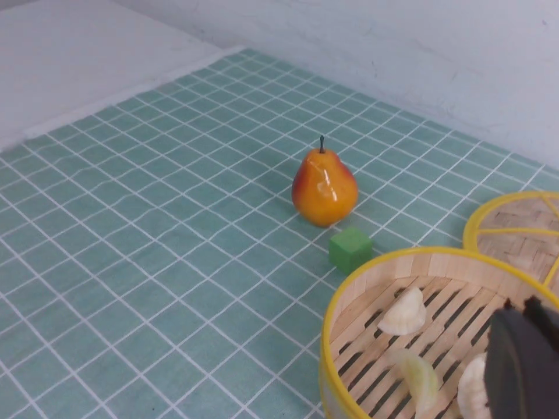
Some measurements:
Between the point at (29, 123) and the point at (411, 316), which is at greater depth? Answer in a sentence. The point at (29, 123) is further.
Report the point-to-point distance between the point at (411, 316) and the point at (419, 155). Tell me briefly. Just about 34.8 centimeters.
Where along the depth axis is the point at (419, 155), counting from the camera? Tell me briefly. About 77.2 centimeters from the camera.
I want to know how far the point at (462, 67) is from the camera. Answer in a sentence. It's roughly 77.1 centimeters from the lens.
Who's closer to the camera, the point at (405, 33) or the point at (456, 284)? Answer in a sentence. The point at (456, 284) is nearer.
Tell me the distance from the viewpoint to the point at (70, 82). Tell me briefly. About 99.3 centimeters from the camera.
How far apart, point to point, are the point at (405, 33) and the point at (29, 123)? Tell me briefly. approx 60.8 centimeters
Taking depth into account, what's the distance between the point at (70, 82) and the point at (462, 67)? Tell me briefly. 68.4 centimeters
